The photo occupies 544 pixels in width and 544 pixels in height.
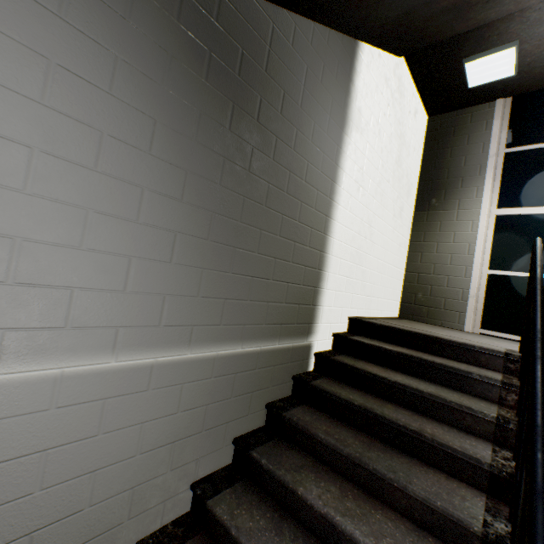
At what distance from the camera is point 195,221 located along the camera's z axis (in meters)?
1.51

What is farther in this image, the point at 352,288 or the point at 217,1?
the point at 352,288

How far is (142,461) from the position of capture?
142 centimetres

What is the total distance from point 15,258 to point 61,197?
276mm

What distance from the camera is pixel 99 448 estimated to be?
1260 mm

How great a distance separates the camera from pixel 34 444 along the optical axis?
1078 mm

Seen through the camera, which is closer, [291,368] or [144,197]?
[144,197]

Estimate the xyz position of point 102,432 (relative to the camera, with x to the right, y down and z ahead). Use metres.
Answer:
(-0.79, 0.74, 1.26)

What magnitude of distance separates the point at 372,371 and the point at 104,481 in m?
1.88

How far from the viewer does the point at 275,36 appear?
1817 mm

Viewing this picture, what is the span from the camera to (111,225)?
1.20 metres

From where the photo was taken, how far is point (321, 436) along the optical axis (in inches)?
70.6

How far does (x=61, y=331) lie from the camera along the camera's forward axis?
1106mm

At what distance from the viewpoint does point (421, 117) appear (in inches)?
169

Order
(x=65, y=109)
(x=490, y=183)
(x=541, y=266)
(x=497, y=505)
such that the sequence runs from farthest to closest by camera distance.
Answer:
(x=490, y=183) > (x=541, y=266) > (x=497, y=505) > (x=65, y=109)

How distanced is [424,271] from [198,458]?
3.99m

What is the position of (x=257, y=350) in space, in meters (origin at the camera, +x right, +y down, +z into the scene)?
(-0.11, 0.58, 1.99)

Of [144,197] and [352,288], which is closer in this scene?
[144,197]

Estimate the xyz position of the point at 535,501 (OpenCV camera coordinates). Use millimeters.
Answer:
(681, 591, 702)

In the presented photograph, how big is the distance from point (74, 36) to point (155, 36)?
358mm

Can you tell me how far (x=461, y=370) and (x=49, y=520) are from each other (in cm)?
258

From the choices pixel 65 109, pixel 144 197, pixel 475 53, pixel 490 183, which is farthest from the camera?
pixel 490 183

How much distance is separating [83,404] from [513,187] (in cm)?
528
